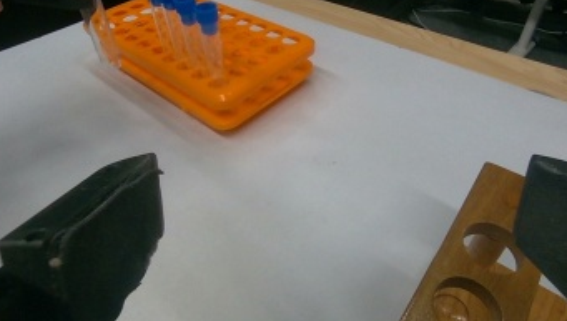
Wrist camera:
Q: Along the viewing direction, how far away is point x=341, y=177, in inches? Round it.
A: about 11 inches
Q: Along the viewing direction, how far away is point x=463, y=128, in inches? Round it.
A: about 12 inches
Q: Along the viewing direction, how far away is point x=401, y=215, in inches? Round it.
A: about 10 inches
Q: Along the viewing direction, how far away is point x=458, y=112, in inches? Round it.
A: about 13 inches
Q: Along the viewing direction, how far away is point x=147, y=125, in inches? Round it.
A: about 13 inches
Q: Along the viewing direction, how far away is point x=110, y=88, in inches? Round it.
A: about 15 inches
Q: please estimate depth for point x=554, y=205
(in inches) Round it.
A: about 3 inches
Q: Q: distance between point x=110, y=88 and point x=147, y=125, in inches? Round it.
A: about 3 inches
